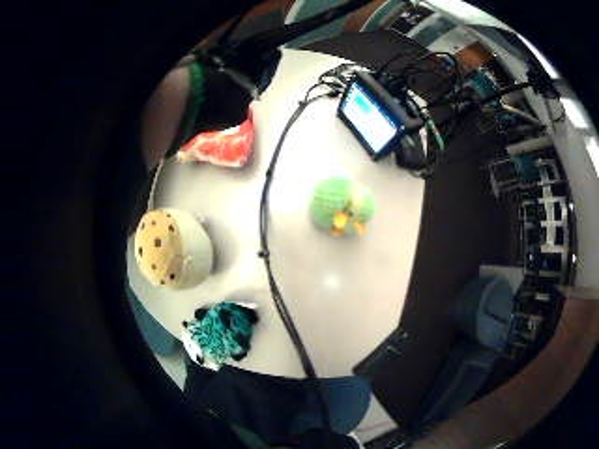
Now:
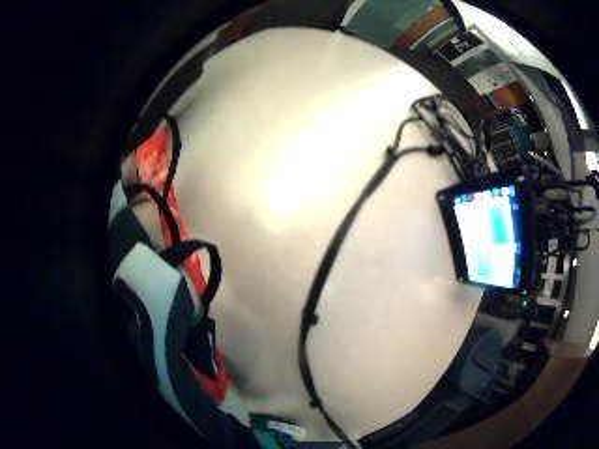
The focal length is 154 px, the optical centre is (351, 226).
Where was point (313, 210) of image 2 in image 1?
[262, 132]
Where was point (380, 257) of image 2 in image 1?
[297, 143]
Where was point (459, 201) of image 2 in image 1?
[343, 108]
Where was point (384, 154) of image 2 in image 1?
[298, 105]
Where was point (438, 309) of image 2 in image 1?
[356, 174]
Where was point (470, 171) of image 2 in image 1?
hidden
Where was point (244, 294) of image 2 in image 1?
[232, 171]
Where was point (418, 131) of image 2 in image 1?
[322, 88]
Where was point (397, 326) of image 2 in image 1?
[317, 180]
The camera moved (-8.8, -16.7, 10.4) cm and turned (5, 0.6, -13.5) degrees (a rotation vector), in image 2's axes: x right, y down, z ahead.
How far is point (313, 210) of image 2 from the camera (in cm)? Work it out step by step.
Match in image 1: (262, 132)
Lens distortion: too large to triangulate
Depth ≈ 11.5 cm
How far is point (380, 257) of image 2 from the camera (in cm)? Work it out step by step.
Match in image 1: (297, 143)
Lens distortion: too large to triangulate
Depth ≈ 13.5 cm
